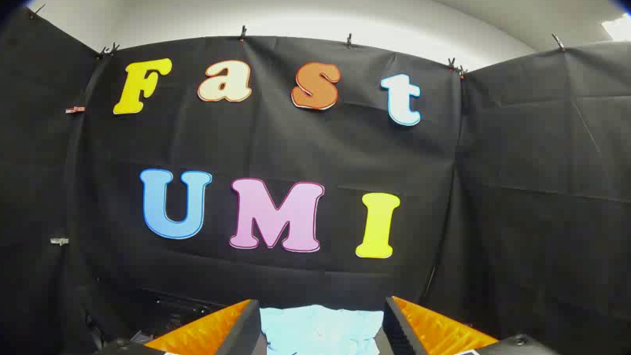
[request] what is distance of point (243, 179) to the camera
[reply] 0.961 meters
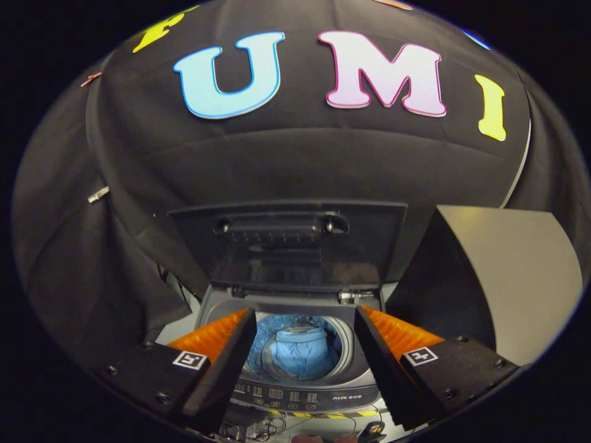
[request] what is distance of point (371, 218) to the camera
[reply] 0.265 meters
